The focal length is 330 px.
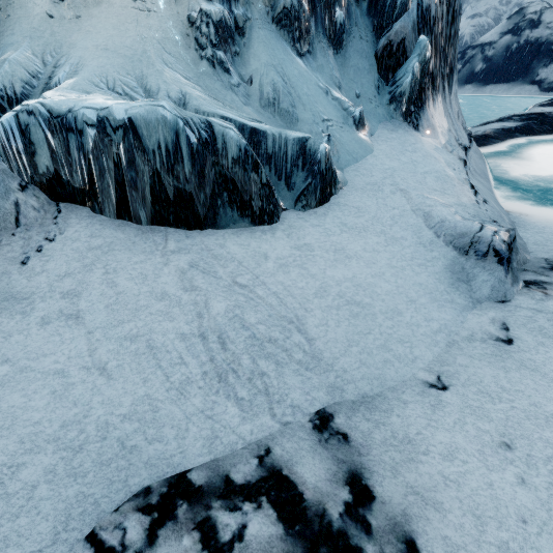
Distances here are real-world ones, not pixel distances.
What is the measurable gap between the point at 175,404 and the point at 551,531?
3046 millimetres

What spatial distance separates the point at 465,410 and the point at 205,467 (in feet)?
8.23

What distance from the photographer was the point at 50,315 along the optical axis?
3.33m

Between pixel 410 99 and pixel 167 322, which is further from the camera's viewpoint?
pixel 410 99

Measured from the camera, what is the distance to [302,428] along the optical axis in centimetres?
303

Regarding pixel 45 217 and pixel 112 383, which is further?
pixel 45 217

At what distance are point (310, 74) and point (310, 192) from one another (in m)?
3.92

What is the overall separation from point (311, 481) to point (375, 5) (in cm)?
1051

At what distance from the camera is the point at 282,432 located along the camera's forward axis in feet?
9.79

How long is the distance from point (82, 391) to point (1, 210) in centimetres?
249

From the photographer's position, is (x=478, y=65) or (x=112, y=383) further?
(x=478, y=65)

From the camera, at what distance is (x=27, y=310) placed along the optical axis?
10.9 feet

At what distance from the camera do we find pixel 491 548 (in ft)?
7.72

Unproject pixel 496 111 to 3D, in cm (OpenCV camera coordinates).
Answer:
(3089, -2321, 4641)

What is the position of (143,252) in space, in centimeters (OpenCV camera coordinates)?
(-163, -30, 404)

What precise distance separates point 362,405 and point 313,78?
7.12 metres

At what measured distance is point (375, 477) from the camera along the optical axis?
271 centimetres

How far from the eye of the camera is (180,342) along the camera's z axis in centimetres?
340

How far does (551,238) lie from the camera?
6813 millimetres

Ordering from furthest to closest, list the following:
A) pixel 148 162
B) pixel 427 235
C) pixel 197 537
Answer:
pixel 427 235, pixel 148 162, pixel 197 537

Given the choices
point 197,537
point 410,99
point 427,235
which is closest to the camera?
point 197,537

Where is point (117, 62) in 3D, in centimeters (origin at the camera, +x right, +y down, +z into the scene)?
(-255, -343, 527)

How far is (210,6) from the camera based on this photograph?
586 centimetres
